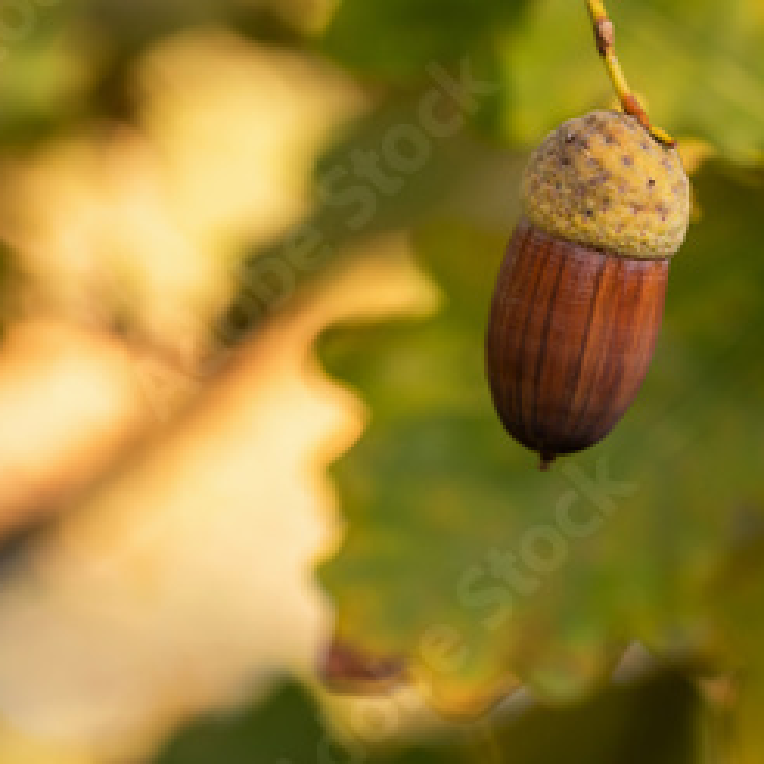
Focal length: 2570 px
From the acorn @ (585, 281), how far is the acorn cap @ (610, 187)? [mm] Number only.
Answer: 10
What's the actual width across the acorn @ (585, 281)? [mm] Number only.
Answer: 15
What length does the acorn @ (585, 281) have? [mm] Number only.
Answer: 32
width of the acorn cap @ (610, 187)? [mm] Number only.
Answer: 15
